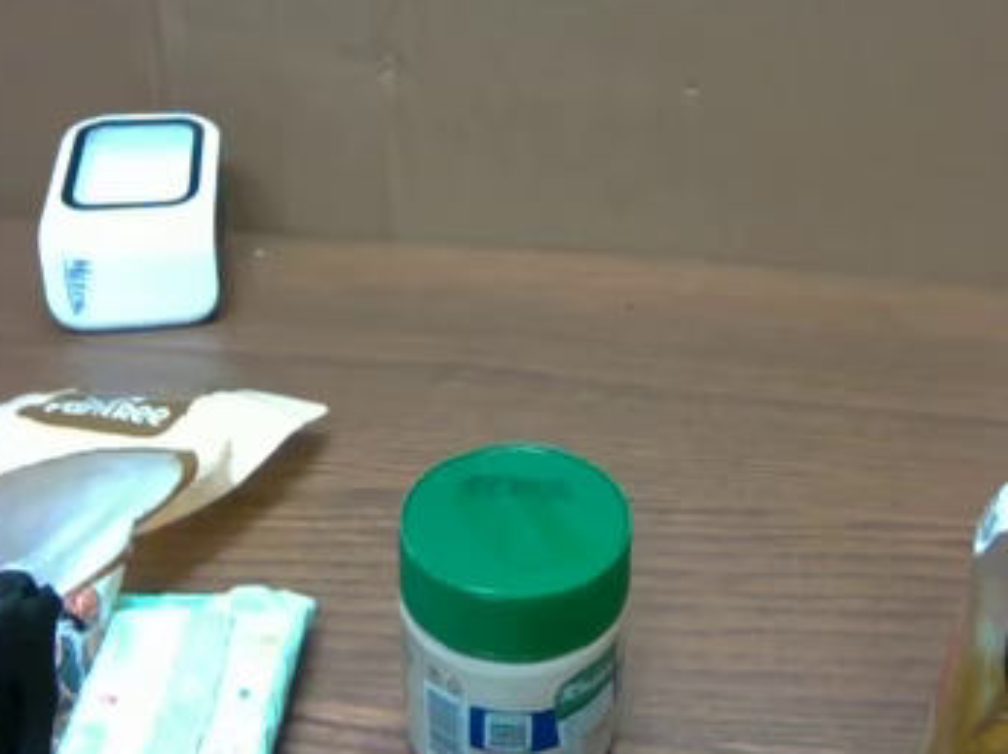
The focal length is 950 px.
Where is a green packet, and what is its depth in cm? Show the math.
Location: (176, 711)
Opposite edges: (85, 681), (279, 726)
Span in the image = √((279 − 85)² + (726 − 681)²) = 199 px
True span ≈ 6.1 cm
Depth = focal length × true span ÷ span in the image = 950 × 6.1 ÷ 199 = 29.1 cm
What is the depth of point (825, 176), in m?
0.596
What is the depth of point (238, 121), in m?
0.627
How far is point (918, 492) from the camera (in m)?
0.415
